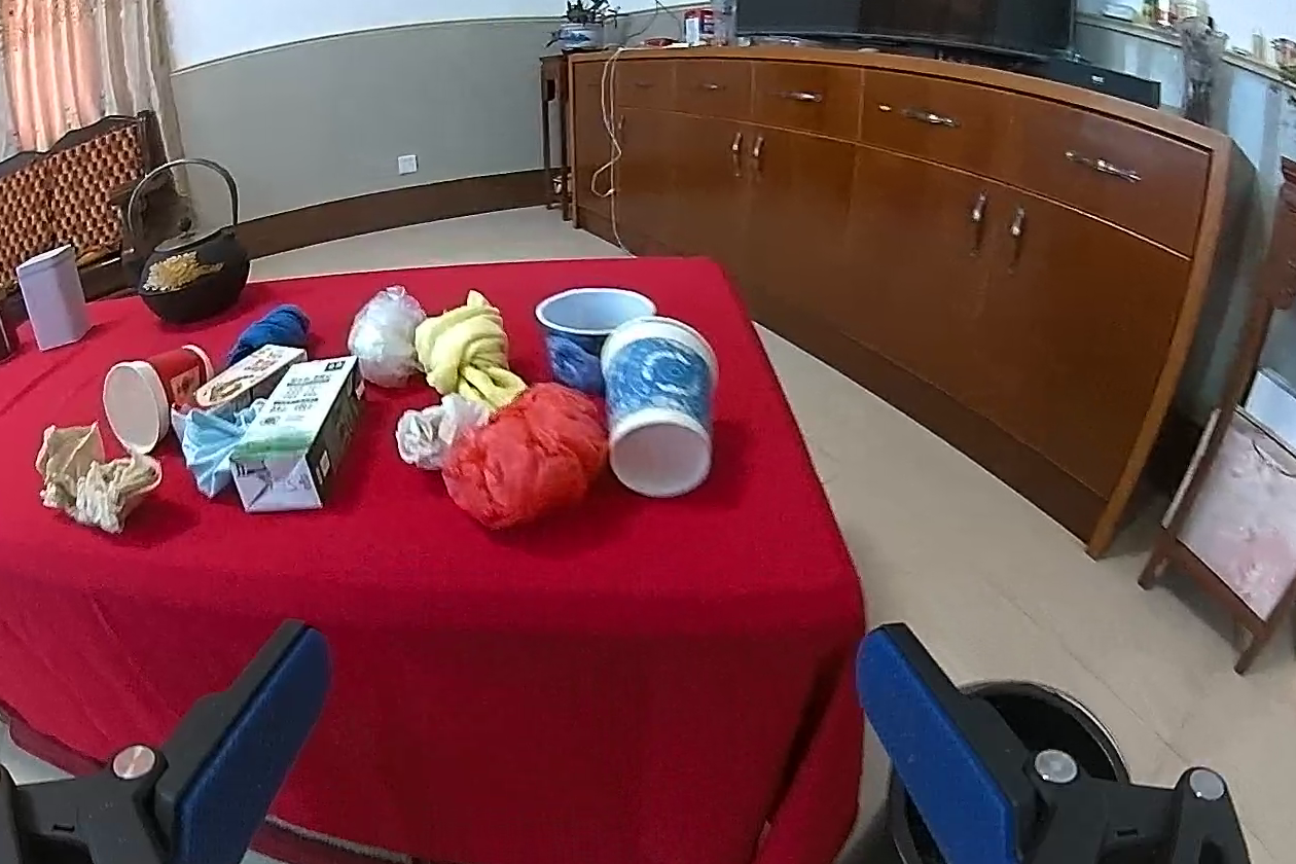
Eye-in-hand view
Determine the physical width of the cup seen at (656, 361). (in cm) 5.6 centimetres
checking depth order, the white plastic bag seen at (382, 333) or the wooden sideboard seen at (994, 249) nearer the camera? The white plastic bag
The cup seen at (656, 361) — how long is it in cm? 10.6 centimetres
